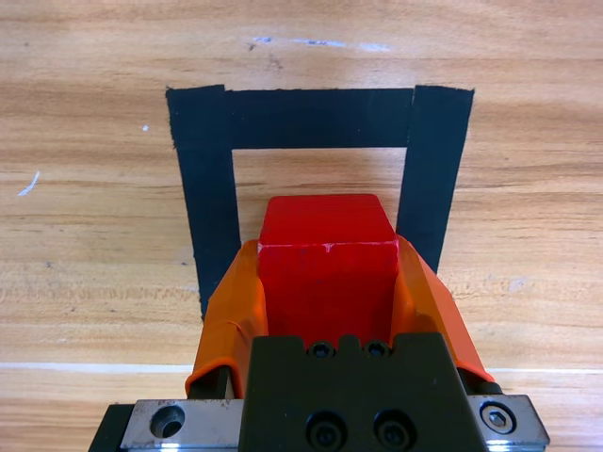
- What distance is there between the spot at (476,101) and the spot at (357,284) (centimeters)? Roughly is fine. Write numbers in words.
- seven centimetres
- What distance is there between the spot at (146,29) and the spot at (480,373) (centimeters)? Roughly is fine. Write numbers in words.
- thirteen centimetres
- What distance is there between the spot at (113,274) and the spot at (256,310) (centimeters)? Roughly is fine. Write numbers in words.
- nine centimetres
